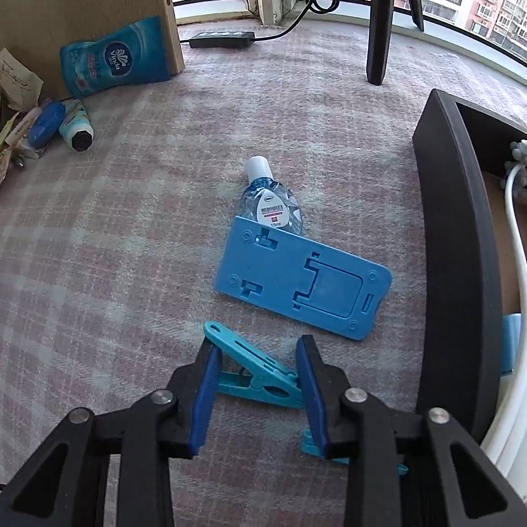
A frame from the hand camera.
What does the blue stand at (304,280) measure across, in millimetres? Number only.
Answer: 36
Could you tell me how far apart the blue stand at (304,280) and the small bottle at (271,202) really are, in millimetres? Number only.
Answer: 41
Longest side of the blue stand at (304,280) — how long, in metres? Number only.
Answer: 0.075
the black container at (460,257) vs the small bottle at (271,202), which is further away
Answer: small bottle
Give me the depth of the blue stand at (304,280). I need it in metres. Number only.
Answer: 0.124
